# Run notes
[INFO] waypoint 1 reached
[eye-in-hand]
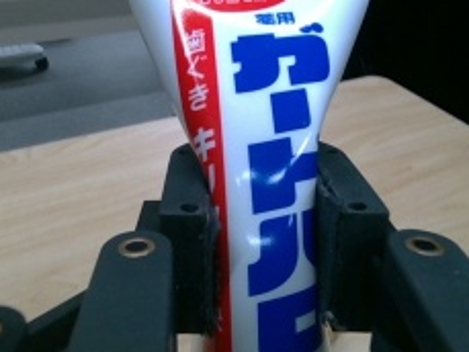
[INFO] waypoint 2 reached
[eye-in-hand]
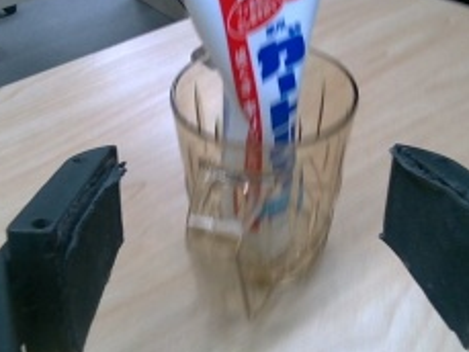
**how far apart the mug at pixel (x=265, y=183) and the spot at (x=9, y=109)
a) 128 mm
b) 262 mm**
b) 262 mm

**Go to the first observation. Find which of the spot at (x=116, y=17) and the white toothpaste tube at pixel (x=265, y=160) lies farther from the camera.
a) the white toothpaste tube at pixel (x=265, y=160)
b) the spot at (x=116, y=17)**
b) the spot at (x=116, y=17)

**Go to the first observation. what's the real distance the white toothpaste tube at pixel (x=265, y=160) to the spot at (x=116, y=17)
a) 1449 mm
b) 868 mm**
a) 1449 mm

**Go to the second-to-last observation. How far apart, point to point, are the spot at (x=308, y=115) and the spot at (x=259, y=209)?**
21 mm

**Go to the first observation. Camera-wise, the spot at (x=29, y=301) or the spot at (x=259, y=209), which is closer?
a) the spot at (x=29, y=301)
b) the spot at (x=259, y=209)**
b) the spot at (x=259, y=209)

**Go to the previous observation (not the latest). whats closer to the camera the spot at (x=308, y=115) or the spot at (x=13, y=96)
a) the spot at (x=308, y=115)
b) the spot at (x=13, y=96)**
a) the spot at (x=308, y=115)

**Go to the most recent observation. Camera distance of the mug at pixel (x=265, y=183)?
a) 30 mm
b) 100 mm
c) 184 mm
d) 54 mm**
c) 184 mm

